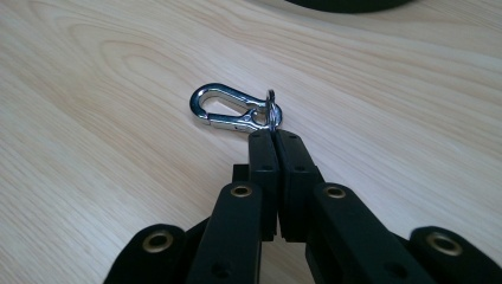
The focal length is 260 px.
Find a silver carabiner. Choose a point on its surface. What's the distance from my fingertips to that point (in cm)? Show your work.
Where the fingertips would meet: pixel (270, 156), depth ≈ 11.2 cm
Silver carabiner: pixel (243, 123), depth ≈ 11.5 cm
Ahead = object depth - fingertip depth = 11.5 - 11.2 = 0.3 cm
Right of the fingertips ≈ -1.2 cm
Down from the fingertips ≈ -1.5 cm
Total distance = √(ahead² + right² + down²) = √(0.3² + (-1.2)² + (-1.5)²) = 1.9 cm
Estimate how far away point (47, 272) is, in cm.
10.4
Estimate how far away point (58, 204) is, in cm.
11.6
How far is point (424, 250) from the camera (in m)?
0.06
